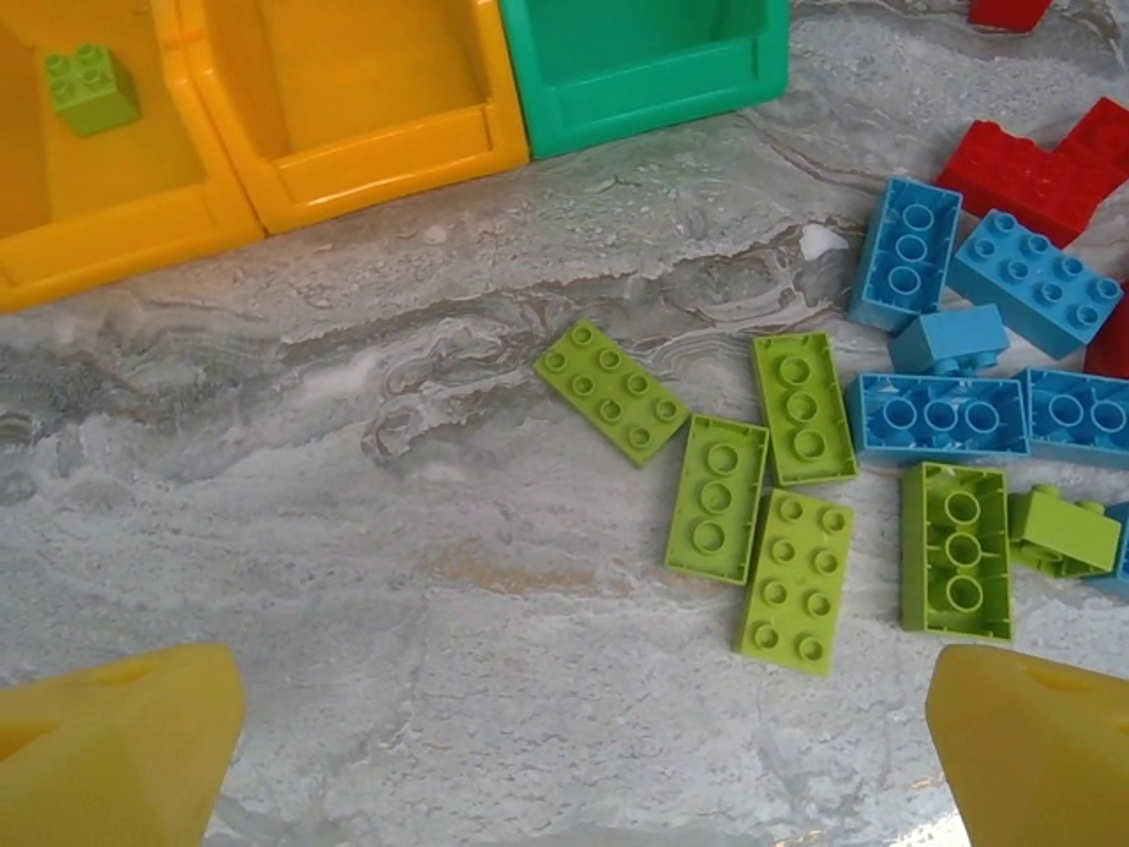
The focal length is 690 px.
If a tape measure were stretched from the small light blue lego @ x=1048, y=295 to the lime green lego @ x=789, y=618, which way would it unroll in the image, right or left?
left
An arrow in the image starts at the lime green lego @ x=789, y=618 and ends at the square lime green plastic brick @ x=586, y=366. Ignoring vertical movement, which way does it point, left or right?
left
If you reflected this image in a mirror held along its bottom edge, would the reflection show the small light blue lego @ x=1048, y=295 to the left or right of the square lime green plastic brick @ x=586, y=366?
right
